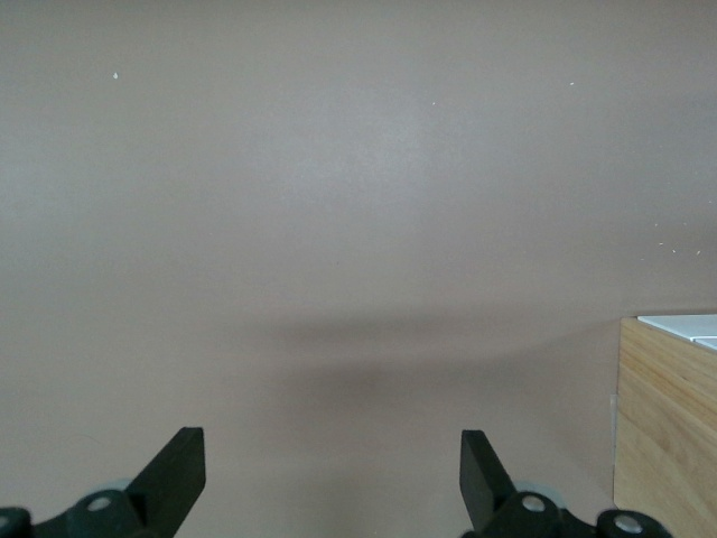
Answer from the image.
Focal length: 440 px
What distance is the point at (568, 184) from the camera at?
a. 13 inches
b. 50 inches
c. 21 inches
d. 32 inches
c

Tell me how far into the scene the point at (536, 368) sits, measured from the camera.
a. 46 inches
b. 22 inches
b

Between the point at (100, 522) and the point at (700, 169), which is nearer the lens?
a. the point at (700, 169)
b. the point at (100, 522)
b

What depth does the camera see the point at (342, 482) at?
a. 60 inches
b. 23 inches
c. 37 inches
b

Estimate the distance between the camera and the point at (91, 272).
a. 198 inches
b. 45 inches
c. 95 inches
d. 22 inches
d

What distance is the point at (317, 70) from the camera at?
a. 20 inches
b. 9 inches
c. 43 inches
d. 92 inches
a

Distance of the point at (91, 272) relative to the point at (100, 522)?
a. 66 inches
b. 37 inches
c. 21 inches
d. 12 inches
c

